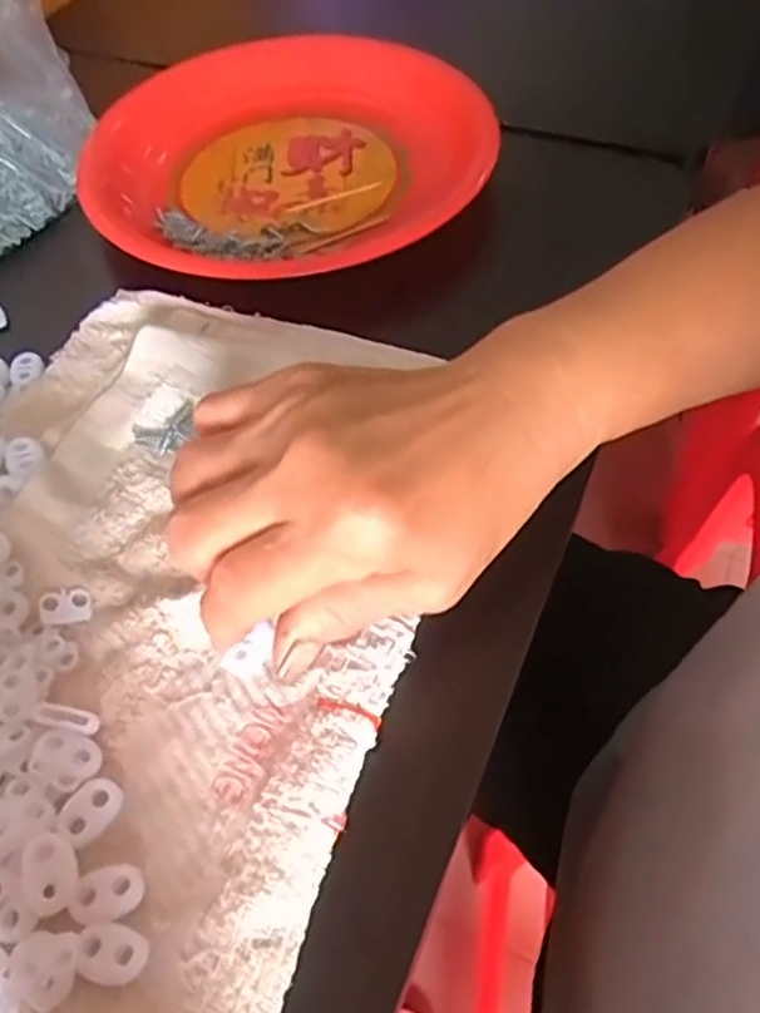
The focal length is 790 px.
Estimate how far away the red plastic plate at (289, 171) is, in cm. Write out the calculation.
Endpoints: (77, 184), (499, 132)
Real span ≈ 24.4 cm
Span in pixels = sqrt((499 - 77)^2 + (184 - 132)^2) = 425 px
Distance = focal length * real span / span in pixels = 790 * 24.4 / 425 = 45.4 cm
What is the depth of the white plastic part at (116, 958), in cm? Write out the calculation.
Endpoints: (77, 953), (148, 953)
Real span ≈ 2.0 cm
Span in pixels = 148 - 77 = 71 px
Distance = focal length * real span / span in pixels = 790 * 2.0 / 71 = 22.3 cm
